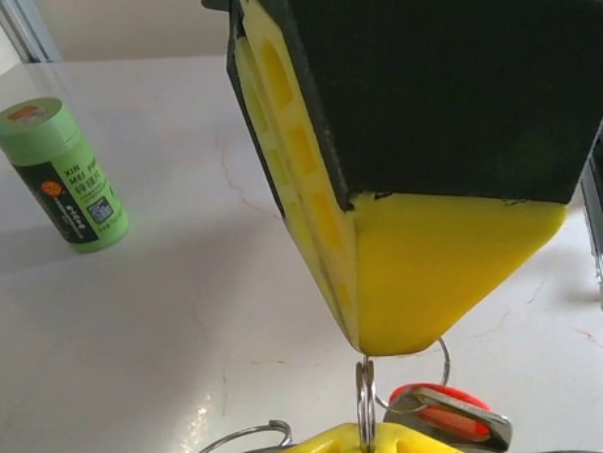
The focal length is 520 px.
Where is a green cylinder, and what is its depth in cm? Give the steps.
Location: (37, 131)
Opposite edges: (32, 194), (91, 153)
Size in the image = sqrt((91 - 32)^2 + (194 - 153)^2) = 72 px
True size: about 4.9 cm
Depth = focal length * true size / size in the image = 520 * 4.9 / 72 = 35.4 cm
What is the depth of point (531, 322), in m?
0.310
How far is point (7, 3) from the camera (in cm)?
70.6
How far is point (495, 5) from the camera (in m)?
0.065
